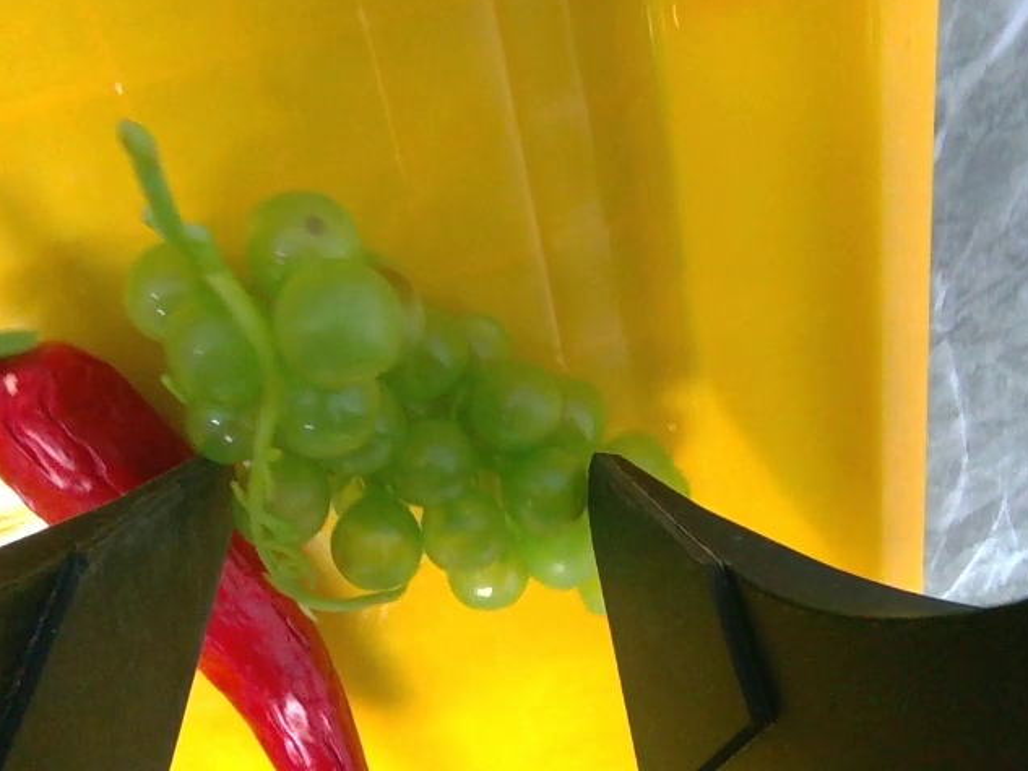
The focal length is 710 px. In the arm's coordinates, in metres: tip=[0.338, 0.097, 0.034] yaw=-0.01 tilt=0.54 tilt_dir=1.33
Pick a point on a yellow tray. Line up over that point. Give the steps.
Yellow tray: pixel (626, 161)
Where the gripper would land: (412, 466)
Offset right in the image ≈ 0.051 m
Offset up in the image ≈ 0.061 m
Image right, in the arm's axes = (cos(yaw), sin(yaw)) = (cos(-0.01), sin(-0.01)) = (1.000, -0.010)
Image up, in the arm's axes = (-sin(yaw), cos(yaw)) = (0.010, 1.000)
Move = offset right × image right + offset up × image up = 0.051 × (1.000, -0.010) + 0.061 × (0.010, 1.000) = (0.052, 0.060) m
Target = tip + move = (0.338, 0.097) + (0.052, 0.060) = (0.390, 0.157) m
Distance to move = √(0.052² + 0.060²) = 0.079 m
Lined up to begin with (within 0.02 m)? 0.079 ≥ 0.02, so no
